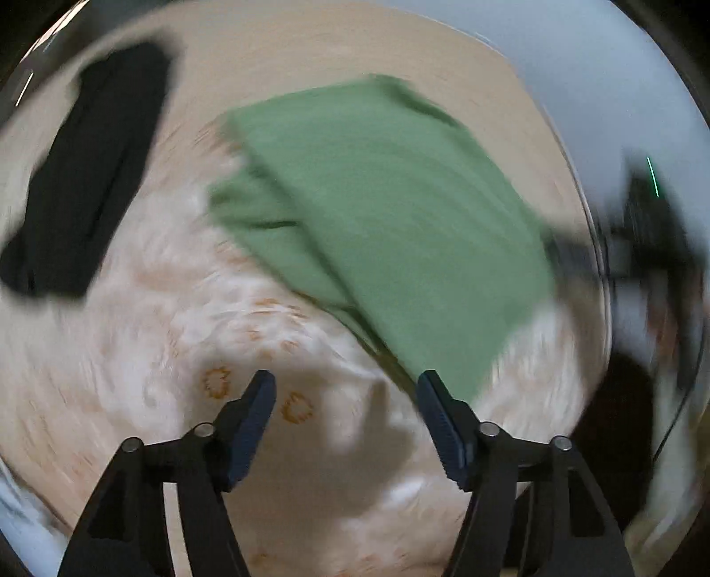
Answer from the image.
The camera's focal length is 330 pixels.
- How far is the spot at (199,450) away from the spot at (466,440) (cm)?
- Somewhere around 6.4 centimetres.
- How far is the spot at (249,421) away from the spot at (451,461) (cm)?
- Somewhere around 5.5 centimetres.
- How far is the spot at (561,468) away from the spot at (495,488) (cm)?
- Somewhere around 1.9 centimetres.
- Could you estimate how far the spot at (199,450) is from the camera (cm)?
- Roughly 6.6 centimetres.
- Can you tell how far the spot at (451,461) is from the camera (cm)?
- The camera is 7.2 centimetres from the spot at (451,461).
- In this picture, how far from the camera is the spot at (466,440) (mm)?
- The spot at (466,440) sits about 72 millimetres away.
